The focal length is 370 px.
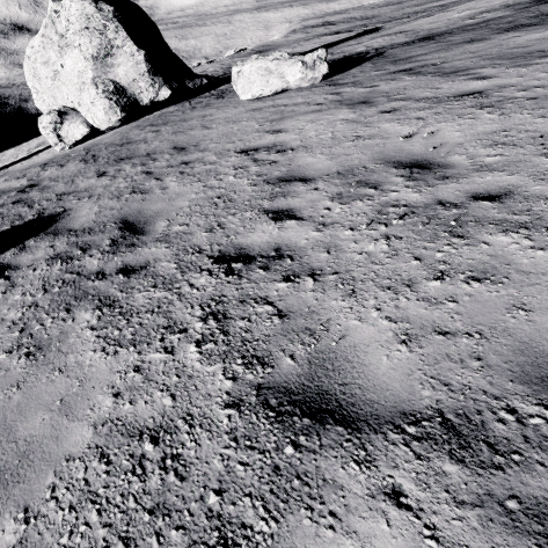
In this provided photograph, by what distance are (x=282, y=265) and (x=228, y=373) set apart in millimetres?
1422

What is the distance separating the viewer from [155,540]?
188 cm

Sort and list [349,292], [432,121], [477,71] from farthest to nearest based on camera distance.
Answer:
[477,71], [432,121], [349,292]

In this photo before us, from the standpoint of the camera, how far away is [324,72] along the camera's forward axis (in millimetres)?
12351

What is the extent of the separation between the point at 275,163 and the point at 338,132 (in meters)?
1.50

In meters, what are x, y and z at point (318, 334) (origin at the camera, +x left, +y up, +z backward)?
(-0.34, -0.48, -2.92)

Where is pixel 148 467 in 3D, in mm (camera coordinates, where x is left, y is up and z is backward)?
(801, -1237, -2252)

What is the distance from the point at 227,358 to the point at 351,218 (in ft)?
7.58

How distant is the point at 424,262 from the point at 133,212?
470 cm

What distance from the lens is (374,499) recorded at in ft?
6.08

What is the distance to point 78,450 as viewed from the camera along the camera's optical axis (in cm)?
247

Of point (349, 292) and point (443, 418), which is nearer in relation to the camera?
point (443, 418)

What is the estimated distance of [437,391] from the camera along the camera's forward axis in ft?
7.55

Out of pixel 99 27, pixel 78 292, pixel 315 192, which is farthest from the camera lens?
pixel 99 27

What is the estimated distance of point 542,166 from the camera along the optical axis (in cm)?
435

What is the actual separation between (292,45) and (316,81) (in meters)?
37.0

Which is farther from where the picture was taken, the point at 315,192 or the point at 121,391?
the point at 315,192

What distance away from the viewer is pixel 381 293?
3.16 m

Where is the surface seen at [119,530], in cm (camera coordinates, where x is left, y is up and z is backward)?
(87, -145, -196)

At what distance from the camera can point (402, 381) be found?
2.41m

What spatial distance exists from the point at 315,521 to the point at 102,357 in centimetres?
233

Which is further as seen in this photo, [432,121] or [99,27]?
[99,27]

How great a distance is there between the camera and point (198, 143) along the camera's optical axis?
9.21 m
